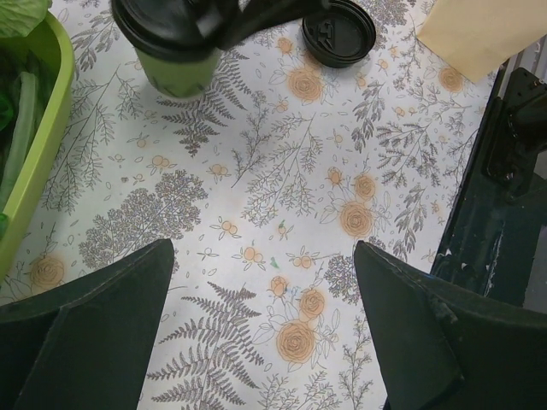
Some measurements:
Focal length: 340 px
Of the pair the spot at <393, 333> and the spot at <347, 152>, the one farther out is the spot at <347, 152>.
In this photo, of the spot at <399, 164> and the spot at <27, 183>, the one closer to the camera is the spot at <27, 183>.
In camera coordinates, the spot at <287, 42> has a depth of 410 millimeters.
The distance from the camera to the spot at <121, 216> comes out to 320 millimeters.
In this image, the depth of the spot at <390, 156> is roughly 409 millimeters.
